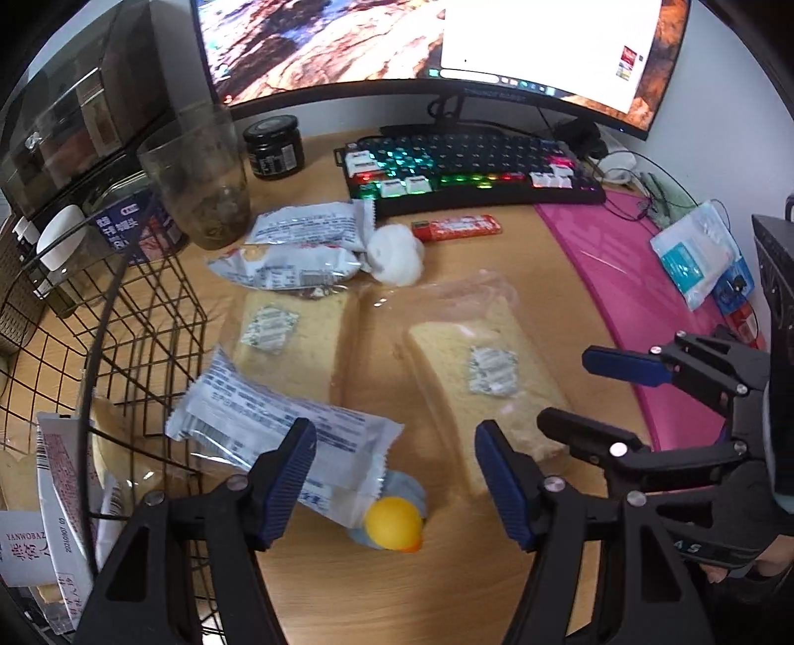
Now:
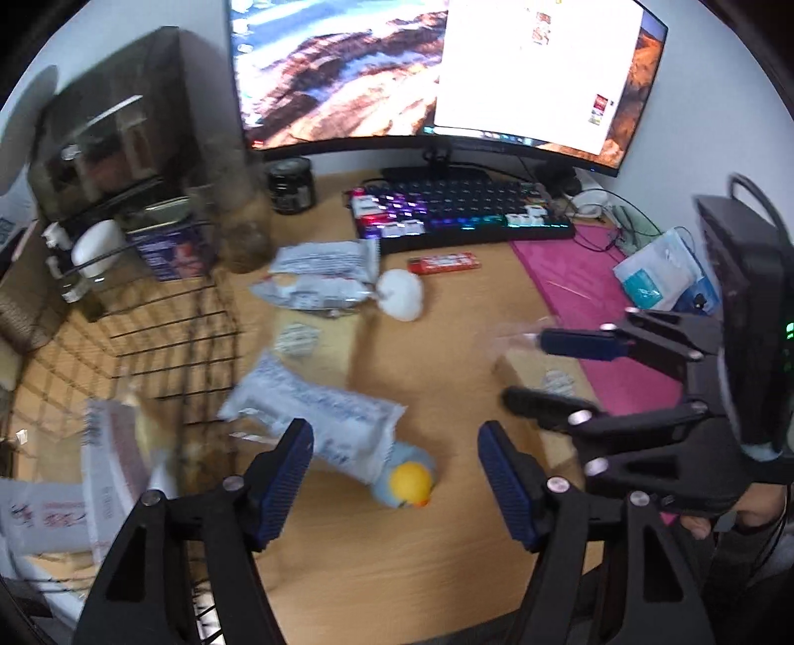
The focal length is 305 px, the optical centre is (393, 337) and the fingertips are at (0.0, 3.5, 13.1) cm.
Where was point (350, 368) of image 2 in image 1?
[337, 364]
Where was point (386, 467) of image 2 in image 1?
[376, 505]
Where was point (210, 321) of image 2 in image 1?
[173, 309]
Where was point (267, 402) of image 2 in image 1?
[212, 421]
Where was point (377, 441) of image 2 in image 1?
[364, 474]
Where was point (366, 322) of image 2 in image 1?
[358, 301]
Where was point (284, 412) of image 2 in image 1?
[232, 435]
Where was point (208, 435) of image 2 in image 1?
[171, 450]
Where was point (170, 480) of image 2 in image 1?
[117, 510]
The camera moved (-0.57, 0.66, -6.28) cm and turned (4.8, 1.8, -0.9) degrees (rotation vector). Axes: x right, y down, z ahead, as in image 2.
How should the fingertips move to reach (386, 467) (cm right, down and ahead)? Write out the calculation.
Same point in image 1: (376, 505)
Lens distortion: too large to triangulate
Estimated depth ≈ 18.4 cm
Right of the camera ≈ -0.4 cm
Down from the camera ≈ 8.4 cm
Offset = (right, down, depth) − fingertips = (-0.4, 8.4, 18.4) − (0.0, 3.5, 13.1) = (-0.4, 4.9, 5.3) cm
Between the fingers? no
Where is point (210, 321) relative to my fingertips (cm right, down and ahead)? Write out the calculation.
Same point in image 1: (173, 309)
Lens distortion: too large to triangulate
Estimated depth ≈ 27.1 cm
Right of the camera ≈ -18.6 cm
Down from the camera ≈ -1.6 cm
Offset = (right, down, depth) − fingertips = (-18.6, -1.6, 27.1) − (0.0, 3.5, 13.1) = (-18.6, -5.1, 14.0) cm
Between the fingers? no
